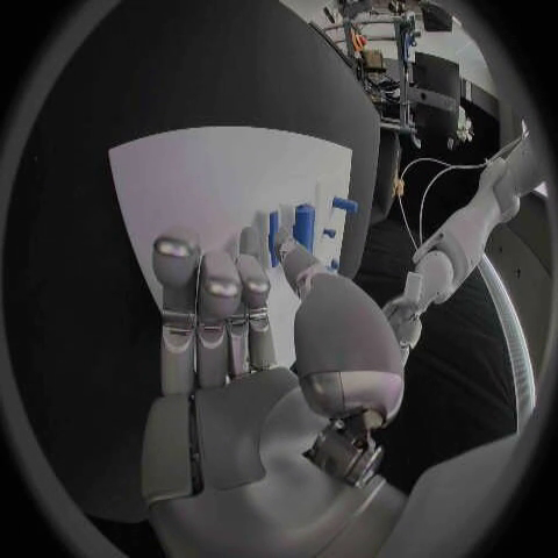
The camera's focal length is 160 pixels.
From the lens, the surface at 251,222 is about 5.7 inches away.
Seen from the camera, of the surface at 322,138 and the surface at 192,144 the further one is the surface at 322,138.
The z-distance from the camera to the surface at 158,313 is 4.2 inches.
